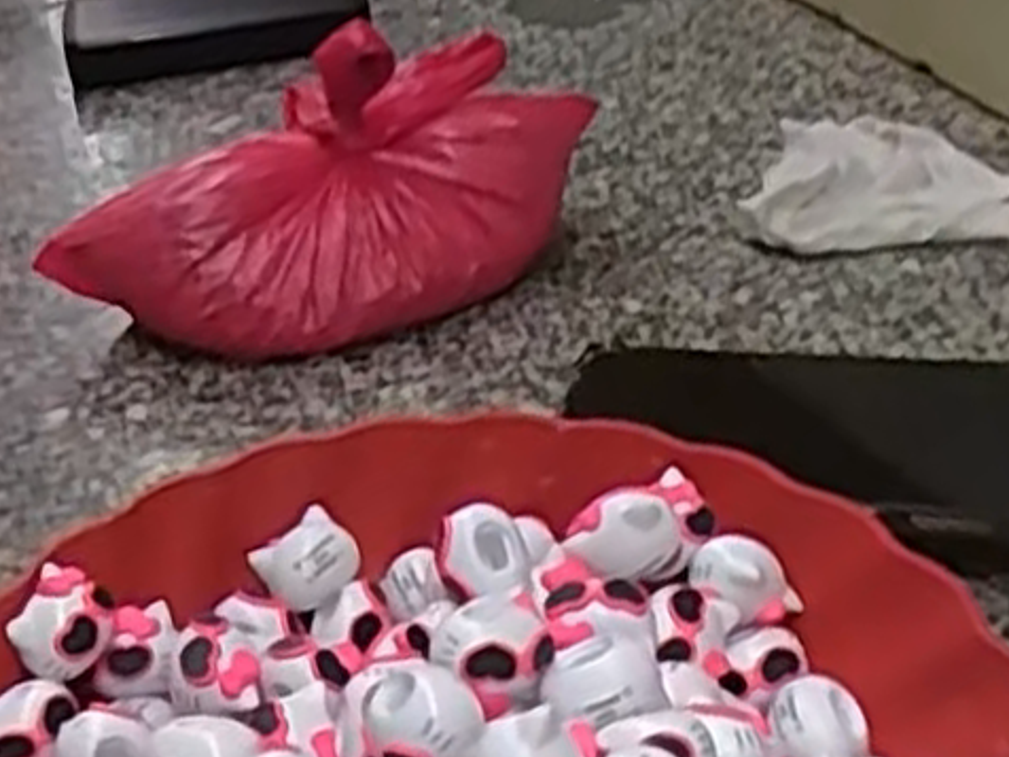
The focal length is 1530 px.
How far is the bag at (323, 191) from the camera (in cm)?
55.2
